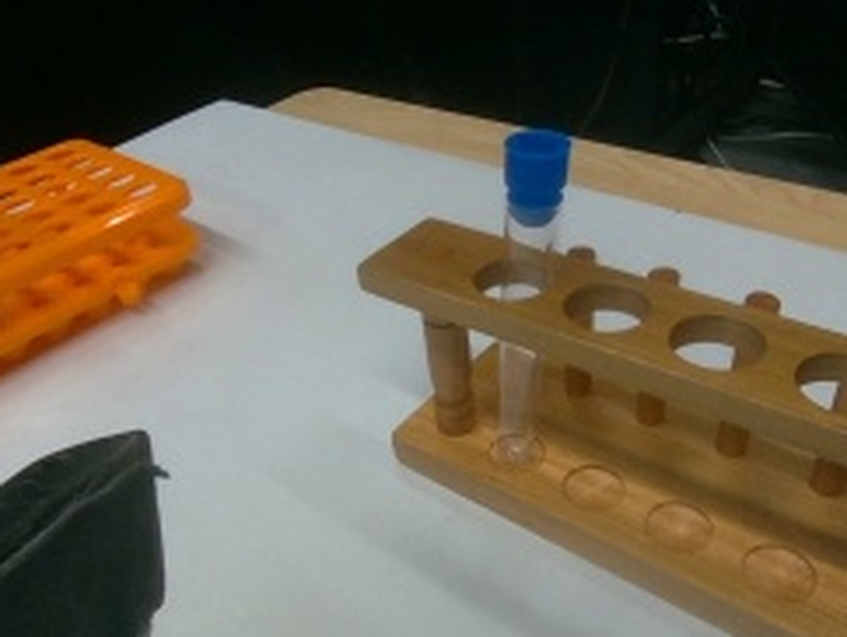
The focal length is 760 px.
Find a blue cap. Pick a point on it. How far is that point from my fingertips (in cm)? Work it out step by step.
Where the fingertips would meet: pixel (510, 463), depth ≈ 11.2 cm
Blue cap: pixel (537, 148), depth ≈ 18.7 cm
Ahead = object depth - fingertip depth = 18.7 - 11.2 = 7.5 cm
Right of the fingertips ≈ 1.3 cm
Down from the fingertips ≈ -7.3 cm
Distance = √(ahead² + right² + down²) = √(7.5² + 1.3² + (-7.3)²) = 10.5 cm
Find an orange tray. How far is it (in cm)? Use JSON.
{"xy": [82, 236], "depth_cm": 35.3}
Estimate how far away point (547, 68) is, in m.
1.510
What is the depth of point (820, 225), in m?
0.414
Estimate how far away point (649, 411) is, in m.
0.262
